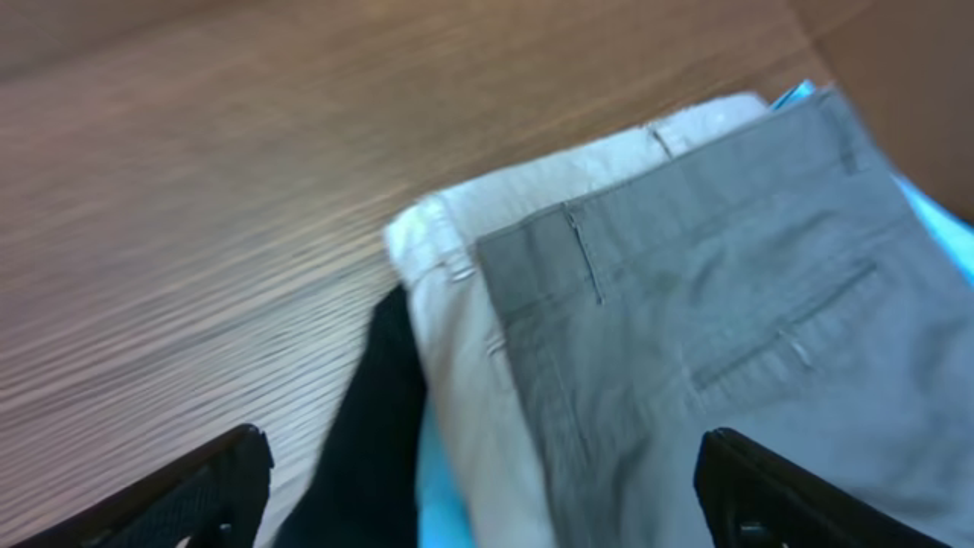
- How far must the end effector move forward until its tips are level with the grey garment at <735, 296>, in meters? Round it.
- 0.14m.
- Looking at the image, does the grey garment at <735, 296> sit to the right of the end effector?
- Yep.
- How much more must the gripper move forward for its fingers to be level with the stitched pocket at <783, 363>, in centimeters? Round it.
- 13cm.
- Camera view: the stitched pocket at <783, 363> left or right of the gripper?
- Right.
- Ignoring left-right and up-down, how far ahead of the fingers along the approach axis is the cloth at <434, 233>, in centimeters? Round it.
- 17cm.
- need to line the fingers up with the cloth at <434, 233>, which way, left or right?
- Left.
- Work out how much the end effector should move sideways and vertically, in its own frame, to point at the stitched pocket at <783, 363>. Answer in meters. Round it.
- Right 0.15m, down 0.07m.
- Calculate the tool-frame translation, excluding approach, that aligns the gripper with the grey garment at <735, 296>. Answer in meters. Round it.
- Right 0.12m, down 0.04m.
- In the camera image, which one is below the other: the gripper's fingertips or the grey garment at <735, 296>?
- The gripper's fingertips.
